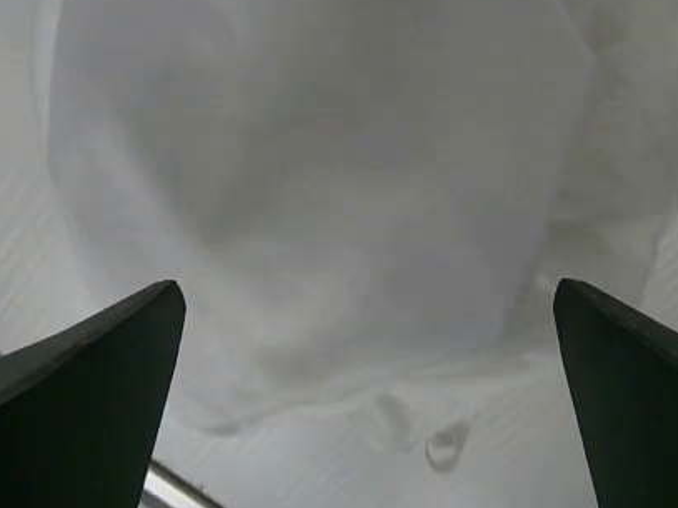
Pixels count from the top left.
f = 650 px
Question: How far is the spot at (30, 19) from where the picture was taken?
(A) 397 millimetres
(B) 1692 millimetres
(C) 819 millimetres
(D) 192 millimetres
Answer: D

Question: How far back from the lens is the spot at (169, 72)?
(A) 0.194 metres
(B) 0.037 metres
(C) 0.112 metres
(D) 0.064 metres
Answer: A

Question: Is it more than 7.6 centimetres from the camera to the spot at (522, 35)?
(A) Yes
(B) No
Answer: A

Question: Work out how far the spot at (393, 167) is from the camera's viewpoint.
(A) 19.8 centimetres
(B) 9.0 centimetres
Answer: A

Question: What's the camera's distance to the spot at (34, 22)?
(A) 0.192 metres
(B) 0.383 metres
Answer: A

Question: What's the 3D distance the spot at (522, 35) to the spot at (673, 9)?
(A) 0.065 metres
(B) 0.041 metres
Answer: B

